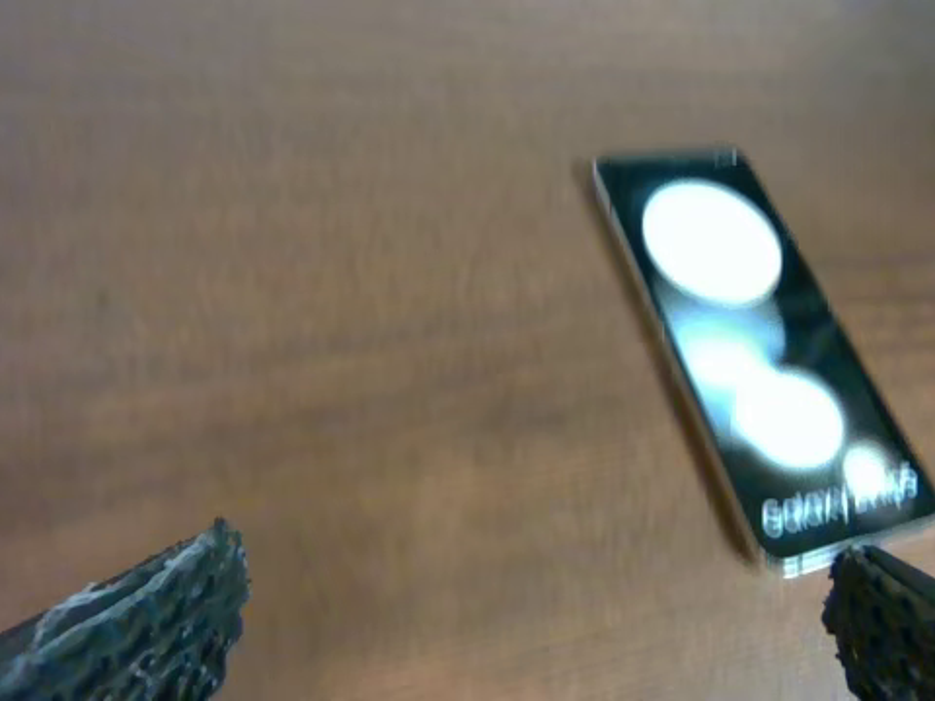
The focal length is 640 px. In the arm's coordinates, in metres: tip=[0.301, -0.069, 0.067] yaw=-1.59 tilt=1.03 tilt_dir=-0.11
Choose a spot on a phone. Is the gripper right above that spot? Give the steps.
Phone: pixel (828, 485)
Going straight down, the gripper lands at: (494, 645)
Error right in the image ≈ 0.102 m
Error up in the image ≈ 0.050 m
Image right, in the arm's axes = (cos(yaw), sin(yaw)) = (cos(-1.59), sin(-1.59)) = (-0.019, -1.000)
Image up, in the arm's axes = (-sin(yaw), cos(yaw)) = (1.000, -0.019)
Move = error right × image right + error up × image up = 0.102 × (-0.019, -1.000) + 0.050 × (1.000, -0.019) = (0.048, -0.103) m
Goal = tip + move = (0.301, -0.069) + (0.048, -0.103) = (0.349, -0.172) m
Distance to move = √(0.048² + (-0.103)²) = 0.114 m
Lined up (within 0.02 m)? 0.114 ≥ 0.02, so no
